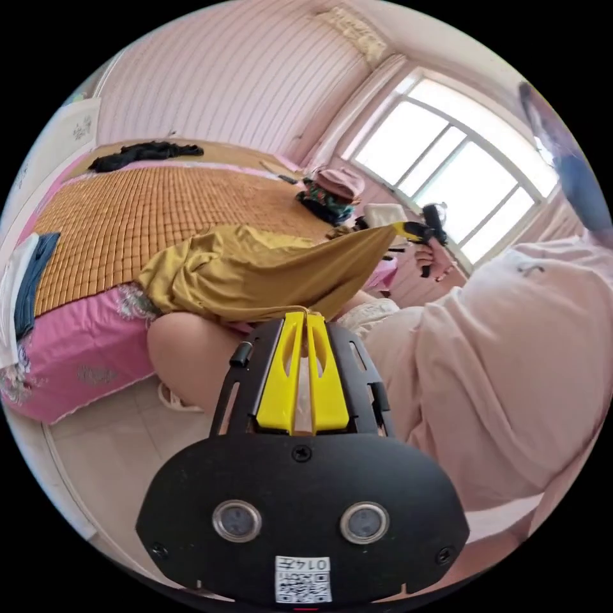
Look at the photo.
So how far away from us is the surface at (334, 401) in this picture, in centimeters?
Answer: 6.8 cm.
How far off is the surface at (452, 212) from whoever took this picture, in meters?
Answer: Approximately 1.386 m.
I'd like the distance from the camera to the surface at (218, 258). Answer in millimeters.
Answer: Its depth is about 396 mm.
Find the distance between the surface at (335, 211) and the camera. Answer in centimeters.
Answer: Roughly 93.4 cm.
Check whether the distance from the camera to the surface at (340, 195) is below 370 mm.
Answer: Nope
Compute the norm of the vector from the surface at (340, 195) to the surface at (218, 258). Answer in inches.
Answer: Looks like 30.6 in.
